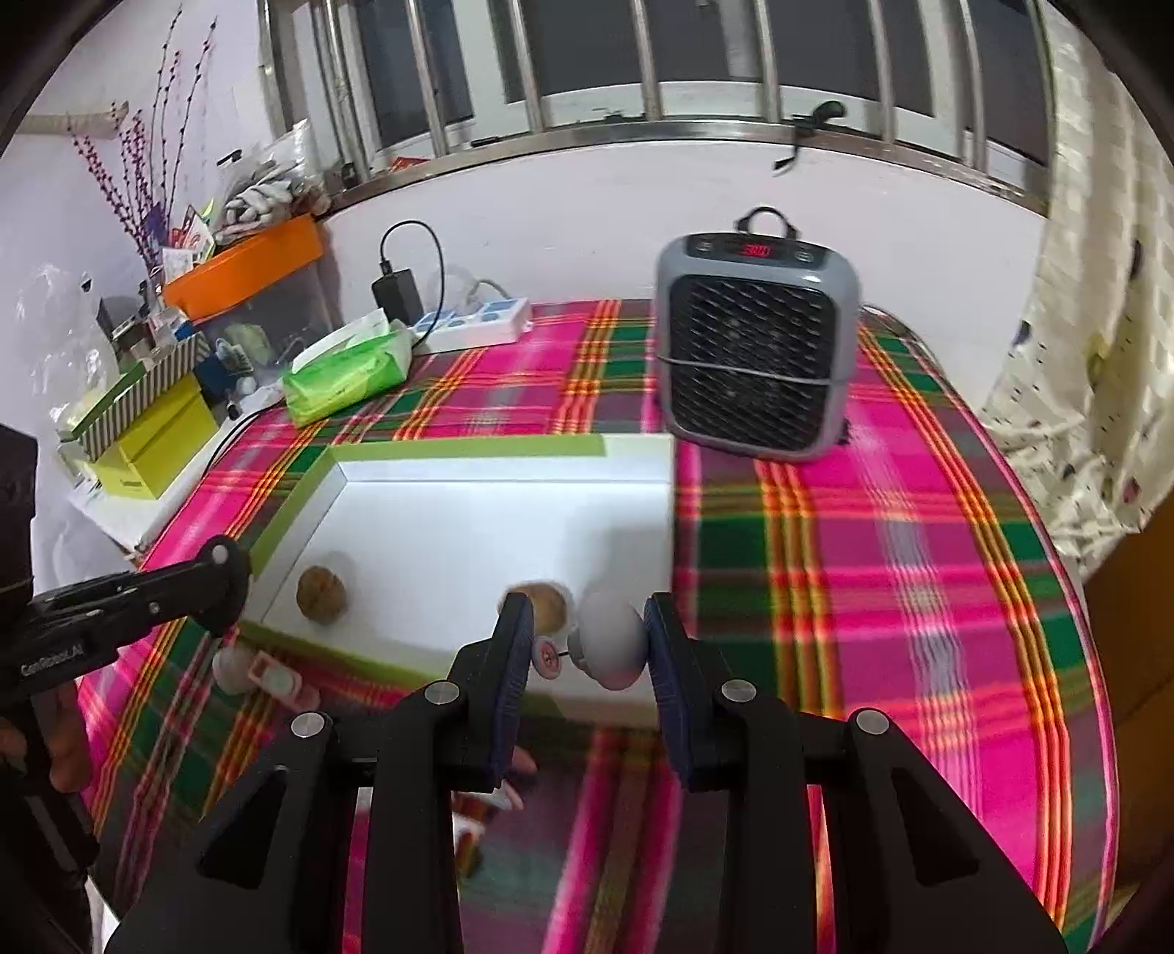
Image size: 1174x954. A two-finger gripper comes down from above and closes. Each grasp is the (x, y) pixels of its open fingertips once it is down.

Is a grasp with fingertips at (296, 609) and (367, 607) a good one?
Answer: Yes

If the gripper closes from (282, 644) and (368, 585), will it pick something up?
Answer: No

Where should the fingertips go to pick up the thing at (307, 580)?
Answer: [[293, 606], [373, 605]]

